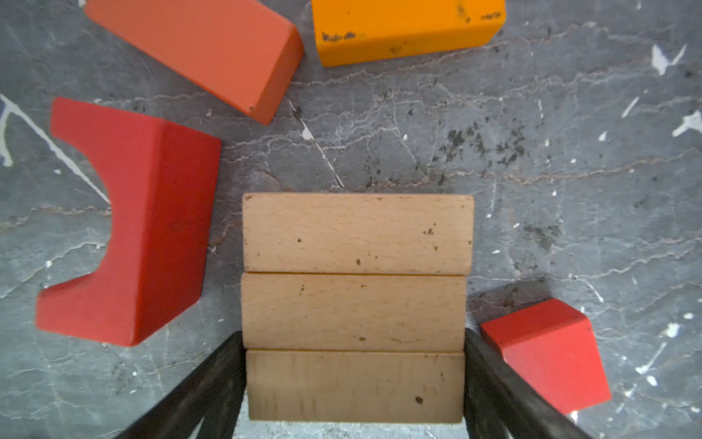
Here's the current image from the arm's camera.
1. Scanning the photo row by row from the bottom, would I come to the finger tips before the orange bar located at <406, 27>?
Yes.
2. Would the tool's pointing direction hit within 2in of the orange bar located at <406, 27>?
No.
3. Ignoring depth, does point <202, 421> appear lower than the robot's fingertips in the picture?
Yes.
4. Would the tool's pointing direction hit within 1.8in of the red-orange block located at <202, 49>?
No.
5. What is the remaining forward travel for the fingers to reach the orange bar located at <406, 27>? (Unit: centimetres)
2.7cm.
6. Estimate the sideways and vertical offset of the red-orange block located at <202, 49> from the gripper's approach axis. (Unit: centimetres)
4.4cm left, 9.4cm up.
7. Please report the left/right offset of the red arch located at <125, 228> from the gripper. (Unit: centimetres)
6.0cm left.
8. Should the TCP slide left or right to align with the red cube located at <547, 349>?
Right.
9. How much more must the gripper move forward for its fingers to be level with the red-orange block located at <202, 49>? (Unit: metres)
0.026m.
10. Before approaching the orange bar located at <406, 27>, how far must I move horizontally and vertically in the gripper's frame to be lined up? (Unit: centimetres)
1.8cm right, 10.0cm up.
